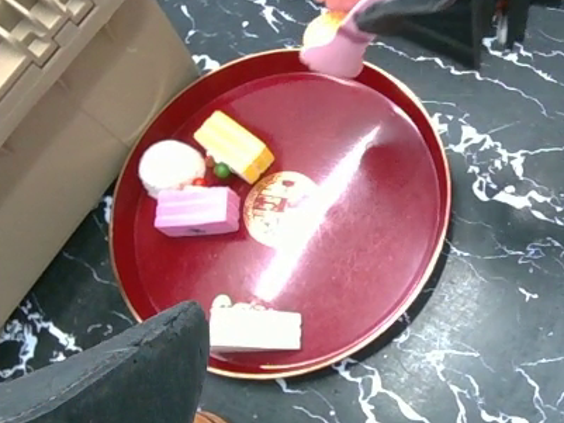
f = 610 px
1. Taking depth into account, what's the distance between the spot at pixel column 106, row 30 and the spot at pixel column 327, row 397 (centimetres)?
Looks like 33.4 centimetres.
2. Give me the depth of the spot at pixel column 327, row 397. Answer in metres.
The spot at pixel column 327, row 397 sits about 0.481 metres away.
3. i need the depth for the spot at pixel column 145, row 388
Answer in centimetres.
It's about 11.7 centimetres away.
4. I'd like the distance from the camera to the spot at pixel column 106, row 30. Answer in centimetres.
50.9 centimetres from the camera.
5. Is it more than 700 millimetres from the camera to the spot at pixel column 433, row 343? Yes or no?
no
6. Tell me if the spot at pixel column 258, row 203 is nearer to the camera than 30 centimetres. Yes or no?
no
